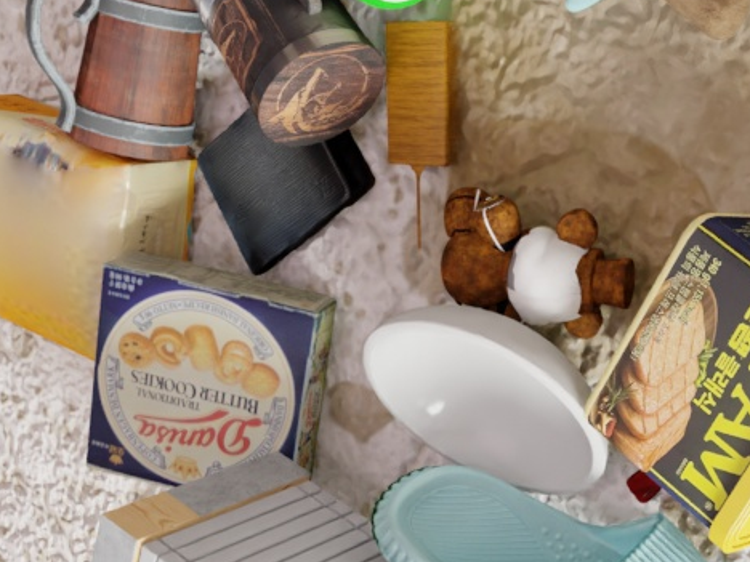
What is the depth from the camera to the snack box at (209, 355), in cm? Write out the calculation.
Edge pixels: (94, 369), (326, 369)
Physical size across the line of sight: about 15.1 cm
Size in pixels = 326 - 94 = 232 px
Focal length: about 1470 px
Distance = focal length * physical size / size in pixels = 1470 * 15.1 / 232 = 95.7 cm
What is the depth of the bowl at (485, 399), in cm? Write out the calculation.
Edge pixels: (363, 348), (610, 445)
Physical size across the line of sight: about 14.8 cm
Size in pixels = sqrt((610 - 363)^2 + (445 - 348)^2) = 265 px
Distance = focal length * physical size / size in pixels = 1470 * 14.8 / 265 = 82.1 cm
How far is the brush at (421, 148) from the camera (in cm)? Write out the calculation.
Edge pixels: (419, 21), (419, 249)
Physical size across the line of sight: about 13.3 cm
Size in pixels = 249 - 21 = 228 px
Distance = focal length * physical size / size in pixels = 1470 * 13.3 / 228 = 85.8 cm
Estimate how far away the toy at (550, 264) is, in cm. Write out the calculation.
Edge pixels: (445, 247), (635, 285)
Physical size across the line of sight: about 10.7 cm
Size in pixels = sqrt((635 - 445)^2 + (285 - 247)^2) = 194 px
Distance = focal length * physical size / size in pixels = 1470 * 10.7 / 194 = 81.1 cm
